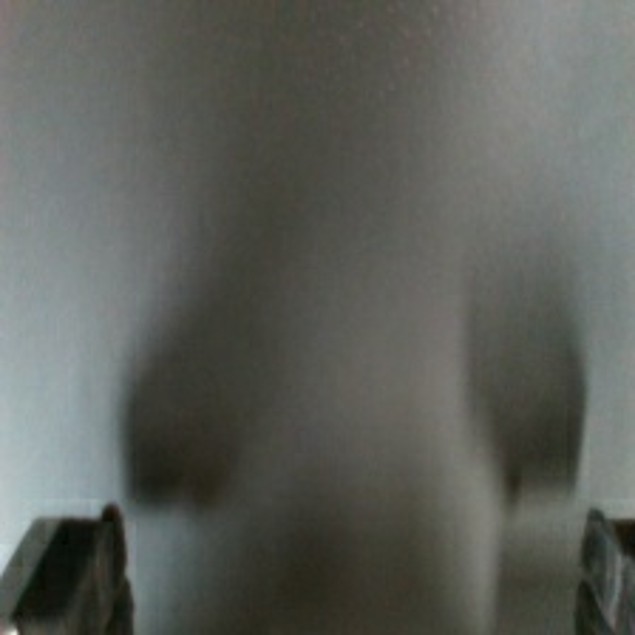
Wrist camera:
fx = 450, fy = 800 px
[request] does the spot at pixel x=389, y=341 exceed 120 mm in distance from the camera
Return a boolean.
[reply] False
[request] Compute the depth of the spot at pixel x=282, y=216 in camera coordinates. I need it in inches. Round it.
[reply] Roughly 3 in.
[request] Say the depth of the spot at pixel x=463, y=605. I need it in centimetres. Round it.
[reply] Estimated at 10 cm.
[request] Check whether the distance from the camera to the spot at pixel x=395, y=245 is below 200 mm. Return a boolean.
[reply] True
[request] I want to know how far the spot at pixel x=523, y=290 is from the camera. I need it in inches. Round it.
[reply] About 3 in from the camera.
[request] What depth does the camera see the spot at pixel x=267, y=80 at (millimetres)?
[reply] 74 mm, roughly.
